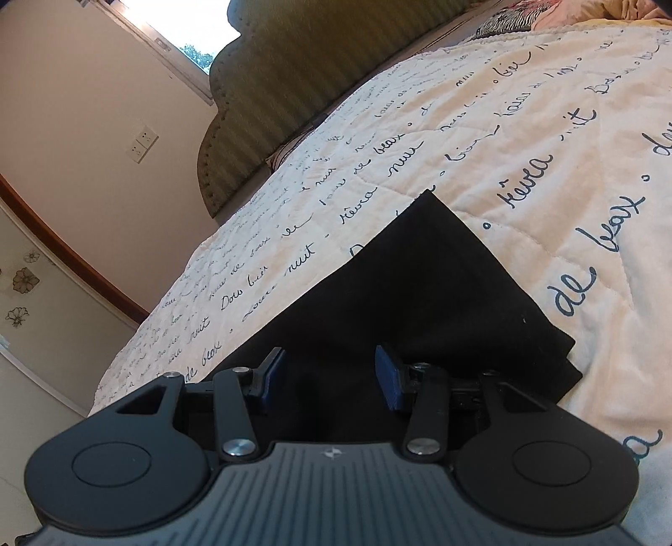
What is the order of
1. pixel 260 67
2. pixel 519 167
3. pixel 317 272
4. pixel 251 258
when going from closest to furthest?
pixel 519 167 → pixel 317 272 → pixel 251 258 → pixel 260 67

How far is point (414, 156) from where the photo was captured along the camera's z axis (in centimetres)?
25.6

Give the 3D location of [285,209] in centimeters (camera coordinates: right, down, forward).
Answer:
(-6.8, -10.2, 41.8)

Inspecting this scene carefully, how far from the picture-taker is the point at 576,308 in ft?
0.312

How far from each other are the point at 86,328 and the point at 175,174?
90.3 cm

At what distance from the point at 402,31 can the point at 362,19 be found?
0.700 ft

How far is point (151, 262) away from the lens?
59.24 inches

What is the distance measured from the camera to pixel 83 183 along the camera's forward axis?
3.943 ft

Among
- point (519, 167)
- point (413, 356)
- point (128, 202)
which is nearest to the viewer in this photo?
point (413, 356)

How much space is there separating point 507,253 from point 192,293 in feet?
1.732

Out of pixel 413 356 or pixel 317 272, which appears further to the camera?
pixel 317 272

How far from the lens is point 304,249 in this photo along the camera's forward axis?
0.294 metres

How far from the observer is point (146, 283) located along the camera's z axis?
155.6 centimetres

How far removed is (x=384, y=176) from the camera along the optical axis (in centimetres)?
27.2

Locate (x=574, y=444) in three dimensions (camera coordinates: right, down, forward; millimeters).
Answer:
(54, 36, 48)

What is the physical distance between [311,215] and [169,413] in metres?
0.287

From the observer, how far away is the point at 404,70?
21.10 inches

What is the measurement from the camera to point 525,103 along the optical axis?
18.8 cm

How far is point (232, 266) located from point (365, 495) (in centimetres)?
42.5

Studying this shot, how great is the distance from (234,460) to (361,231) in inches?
8.13

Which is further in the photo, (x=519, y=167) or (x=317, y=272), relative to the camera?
(x=317, y=272)

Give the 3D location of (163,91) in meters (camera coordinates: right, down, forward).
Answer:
(-0.821, -0.921, 1.124)

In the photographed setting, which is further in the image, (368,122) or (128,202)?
(128,202)
